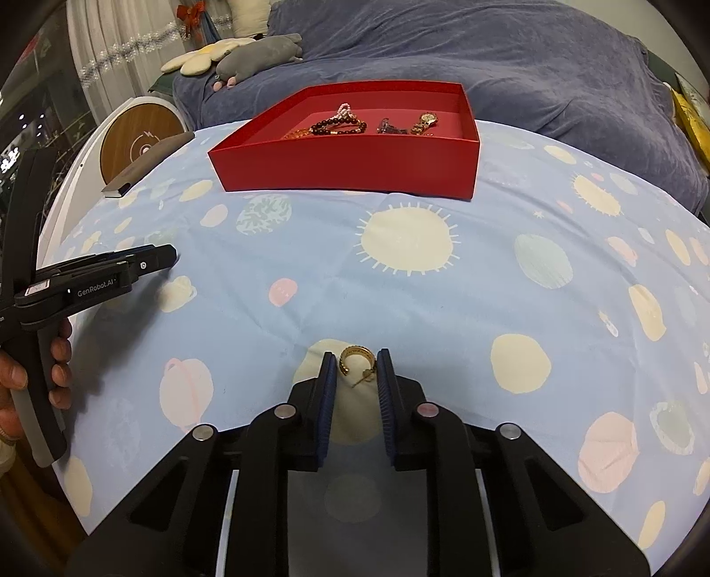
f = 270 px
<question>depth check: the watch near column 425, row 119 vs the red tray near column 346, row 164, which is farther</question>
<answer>watch</answer>
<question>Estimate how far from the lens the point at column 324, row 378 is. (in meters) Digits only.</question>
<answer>0.099</answer>
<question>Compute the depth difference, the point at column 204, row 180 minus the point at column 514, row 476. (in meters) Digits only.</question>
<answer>0.233</answer>
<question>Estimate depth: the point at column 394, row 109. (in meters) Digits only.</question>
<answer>0.339</answer>
